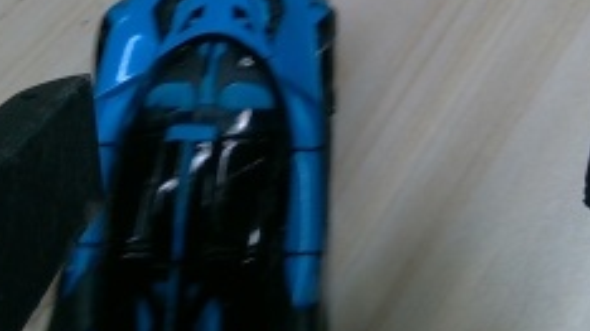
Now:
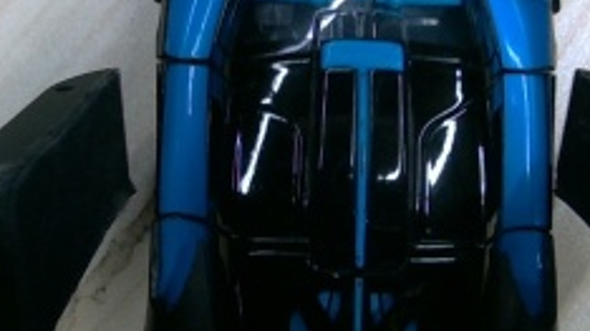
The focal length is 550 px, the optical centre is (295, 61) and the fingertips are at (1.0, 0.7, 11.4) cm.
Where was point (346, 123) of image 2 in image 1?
[172, 171]
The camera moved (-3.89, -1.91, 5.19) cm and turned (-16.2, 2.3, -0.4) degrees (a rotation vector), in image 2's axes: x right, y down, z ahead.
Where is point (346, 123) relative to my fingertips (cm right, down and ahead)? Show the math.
Same point in image 1: (172, 171)
Lens distortion: small
With the camera's turn undone = (172, 171) rotated by (16.2, -2.3, 0.4) degrees = (150, 13)
Parallax in x = 150 - 346 = -196 px
Pixels from centre = 150 - 295 = -145 px
Depth = (focal length * move right - pixels from centre * move ahead) / parallax = (550 * (-3.89) - (-145) * 5.19) / (-196) = (-2139.5 - (-752.55)) / (-196) = -1386.95 / (-196) = 7.1 cm
Right of the camera = (x - centre x) * depth / focal length = (346 - 295) * 7.1 / 550 = 0.7 cm
Down from the camera = (y - centre y) * depth / focal length = (123 - 61) * 7.1 / 550 = 0.8 cm
From the fingertips = (right, down, depth) - fingertips = (0.7, 0.8, 7.1) - (1.0, 0.7, 11.4) = (-0.3, 0.1, -4.3) cm
Between the fingers? maybe
